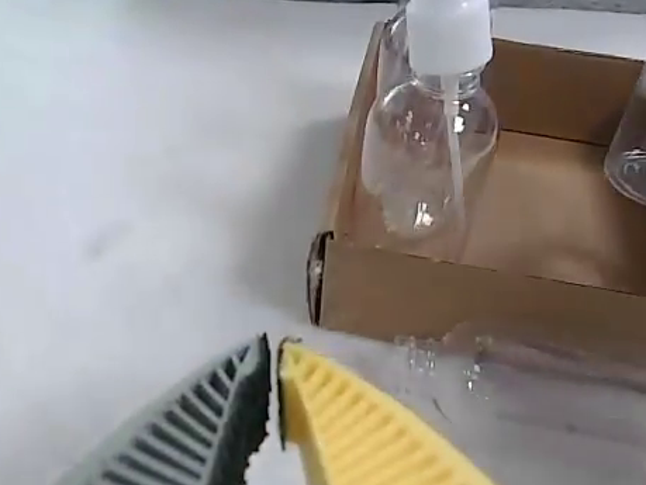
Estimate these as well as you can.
[request] Which one is more distant from the lens: the spot at (x=486, y=370) or the spot at (x=218, y=96)?
[reply] spot at (x=218, y=96)
[request] Which one is closer to the lens, the spot at (x=201, y=204) or the box at (x=528, y=290), in this image?
[reply] box at (x=528, y=290)
[request] Which one is farther, camera-wise: the spot at (x=133, y=217) or the spot at (x=194, y=107)?
[reply] spot at (x=194, y=107)
[request] What's the camera depth reading for the spot at (x=535, y=55) in centimetres? Digits only.
[reply] 34.4
